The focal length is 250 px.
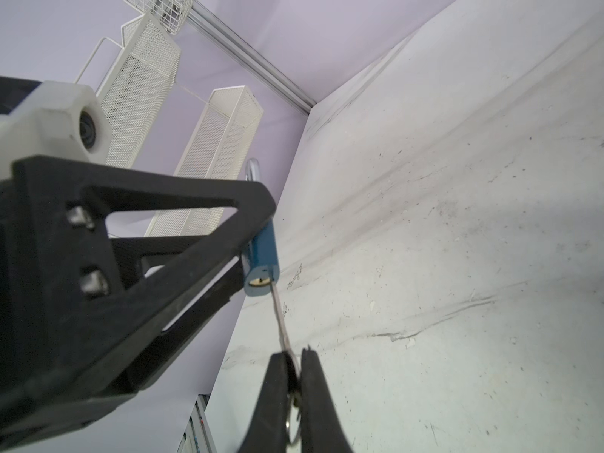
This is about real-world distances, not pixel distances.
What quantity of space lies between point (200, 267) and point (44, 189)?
0.149 ft

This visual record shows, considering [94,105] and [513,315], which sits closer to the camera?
[94,105]

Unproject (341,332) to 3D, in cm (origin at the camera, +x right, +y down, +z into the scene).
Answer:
(4.6, 11.7, 30.7)

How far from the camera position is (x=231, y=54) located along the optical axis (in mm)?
603

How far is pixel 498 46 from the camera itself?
10.98 inches

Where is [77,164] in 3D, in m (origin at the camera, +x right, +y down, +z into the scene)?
(-0.069, -0.018, 0.075)

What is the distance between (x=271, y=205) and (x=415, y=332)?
203mm

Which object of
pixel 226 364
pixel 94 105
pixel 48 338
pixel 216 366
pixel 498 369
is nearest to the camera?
pixel 48 338

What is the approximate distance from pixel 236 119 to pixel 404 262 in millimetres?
357

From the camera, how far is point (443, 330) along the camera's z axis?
0.721 feet

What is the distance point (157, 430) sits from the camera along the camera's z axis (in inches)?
20.79

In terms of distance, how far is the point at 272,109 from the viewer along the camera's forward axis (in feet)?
2.164

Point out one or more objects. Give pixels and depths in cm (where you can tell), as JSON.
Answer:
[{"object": "key ring", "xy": [292, 424]}, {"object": "brass keyhole", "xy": [259, 281], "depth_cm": 11.3}, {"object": "thin silver key", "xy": [278, 313]}]

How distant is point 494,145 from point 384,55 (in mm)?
317

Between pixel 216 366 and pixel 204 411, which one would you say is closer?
pixel 204 411

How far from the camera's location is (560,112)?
211 millimetres

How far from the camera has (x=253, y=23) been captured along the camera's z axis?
54.7 centimetres

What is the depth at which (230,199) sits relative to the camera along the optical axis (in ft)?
0.317
